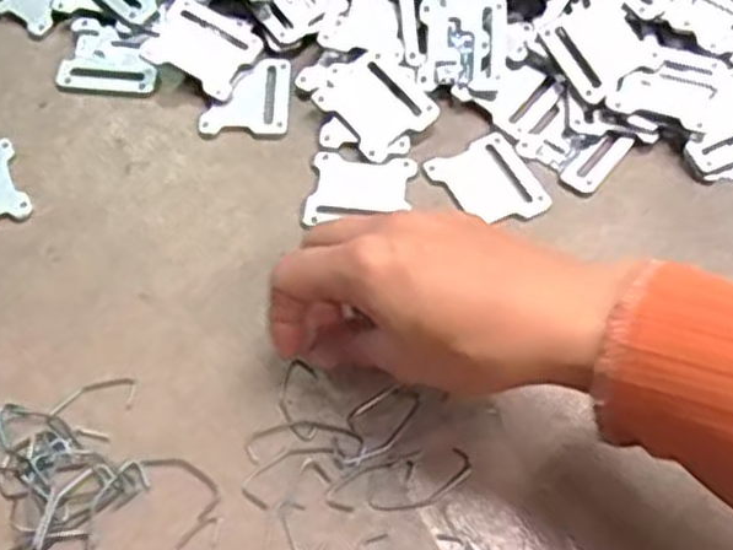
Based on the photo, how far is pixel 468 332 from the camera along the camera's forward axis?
0.996ft

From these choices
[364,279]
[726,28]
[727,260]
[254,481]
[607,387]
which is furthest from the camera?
[726,28]

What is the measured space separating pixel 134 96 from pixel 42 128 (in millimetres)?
48

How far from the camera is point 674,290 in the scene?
0.29 metres

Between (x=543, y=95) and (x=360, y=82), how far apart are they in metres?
0.09

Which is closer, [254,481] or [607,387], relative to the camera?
[607,387]

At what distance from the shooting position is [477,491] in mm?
364

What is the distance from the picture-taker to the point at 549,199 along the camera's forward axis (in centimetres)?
43.5

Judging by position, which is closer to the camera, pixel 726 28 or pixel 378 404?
pixel 378 404

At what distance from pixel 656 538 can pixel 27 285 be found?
0.942 feet

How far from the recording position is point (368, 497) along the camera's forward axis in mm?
363

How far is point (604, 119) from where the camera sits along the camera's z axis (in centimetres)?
45.0

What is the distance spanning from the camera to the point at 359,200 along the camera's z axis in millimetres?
438

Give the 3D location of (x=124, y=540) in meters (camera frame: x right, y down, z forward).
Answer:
(-0.093, 0.102, 0.356)

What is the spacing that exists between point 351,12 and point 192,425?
0.761ft

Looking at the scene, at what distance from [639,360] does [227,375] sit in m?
0.18

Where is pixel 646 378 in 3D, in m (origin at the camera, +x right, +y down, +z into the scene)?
(0.084, 0.031, 0.276)

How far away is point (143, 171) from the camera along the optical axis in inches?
17.71

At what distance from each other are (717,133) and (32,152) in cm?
33.3

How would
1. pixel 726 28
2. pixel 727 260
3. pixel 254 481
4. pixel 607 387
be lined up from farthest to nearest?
pixel 726 28, pixel 727 260, pixel 254 481, pixel 607 387

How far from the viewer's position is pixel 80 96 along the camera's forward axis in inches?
18.71

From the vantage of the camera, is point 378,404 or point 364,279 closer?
point 364,279

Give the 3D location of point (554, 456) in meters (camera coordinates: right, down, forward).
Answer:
(0.075, 0.072, 0.369)
